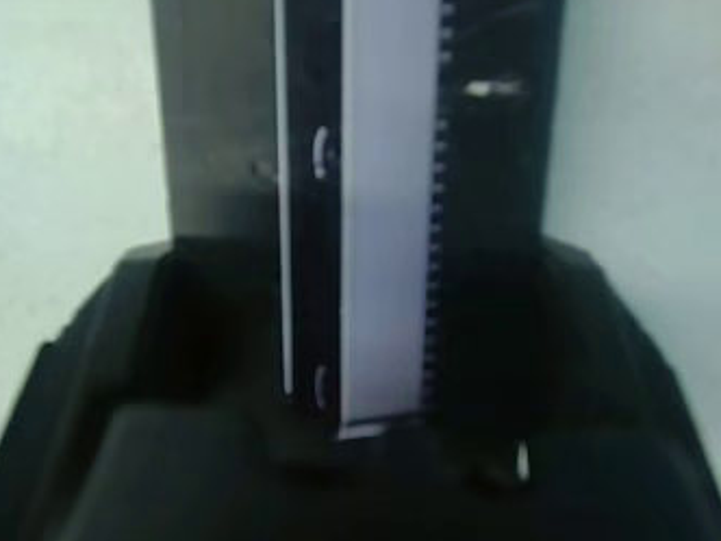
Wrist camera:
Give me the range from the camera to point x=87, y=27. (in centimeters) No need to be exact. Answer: Around 12 cm.
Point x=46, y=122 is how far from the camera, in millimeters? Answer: Looks like 125 mm.
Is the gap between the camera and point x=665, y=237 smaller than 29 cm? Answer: Yep
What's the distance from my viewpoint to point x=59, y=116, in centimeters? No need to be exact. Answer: Around 13 cm.
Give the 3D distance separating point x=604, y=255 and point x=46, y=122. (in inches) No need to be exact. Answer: roughly 4 in
